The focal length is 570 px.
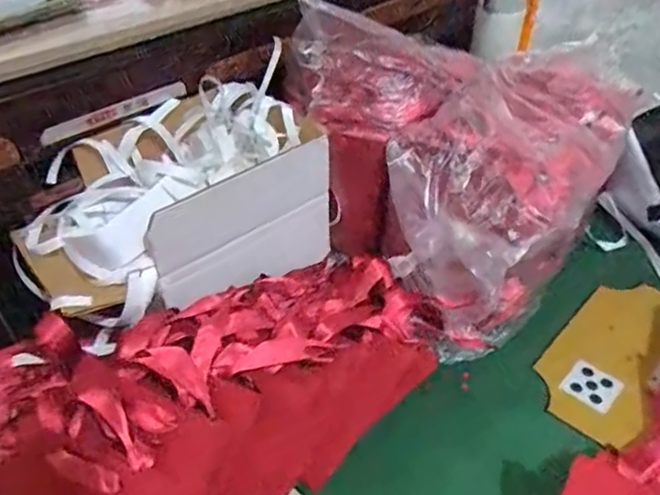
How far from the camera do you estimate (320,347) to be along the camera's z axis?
0.448 metres

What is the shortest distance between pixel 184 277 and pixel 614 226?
0.501 metres

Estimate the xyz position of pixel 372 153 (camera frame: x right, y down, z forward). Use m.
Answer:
(0.044, -0.097, 0.583)

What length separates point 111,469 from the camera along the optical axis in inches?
15.45

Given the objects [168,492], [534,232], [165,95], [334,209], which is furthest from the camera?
[334,209]

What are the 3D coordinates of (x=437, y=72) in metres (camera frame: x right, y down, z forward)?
(0.110, -0.179, 0.583)

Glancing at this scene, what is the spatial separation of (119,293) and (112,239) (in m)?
0.044

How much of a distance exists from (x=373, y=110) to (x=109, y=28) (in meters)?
0.261

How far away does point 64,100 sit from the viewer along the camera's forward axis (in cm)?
50.5

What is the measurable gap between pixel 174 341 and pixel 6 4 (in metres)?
0.381

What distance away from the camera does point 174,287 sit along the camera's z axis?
49.7 cm

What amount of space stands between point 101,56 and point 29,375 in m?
0.303

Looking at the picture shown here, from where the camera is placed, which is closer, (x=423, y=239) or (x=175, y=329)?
(x=175, y=329)

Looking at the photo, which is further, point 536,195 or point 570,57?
point 570,57

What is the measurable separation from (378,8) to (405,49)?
191 millimetres

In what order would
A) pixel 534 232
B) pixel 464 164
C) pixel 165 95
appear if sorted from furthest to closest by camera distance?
pixel 165 95 > pixel 464 164 > pixel 534 232

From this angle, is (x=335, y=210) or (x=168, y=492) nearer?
(x=168, y=492)

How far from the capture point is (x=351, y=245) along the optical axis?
0.637 meters

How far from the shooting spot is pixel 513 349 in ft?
1.810

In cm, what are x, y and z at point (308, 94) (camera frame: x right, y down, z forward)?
(-2.3, -15.8, 58.4)

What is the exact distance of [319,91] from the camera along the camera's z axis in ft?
1.905

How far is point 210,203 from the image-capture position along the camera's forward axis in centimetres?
47.3

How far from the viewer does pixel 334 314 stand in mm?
500
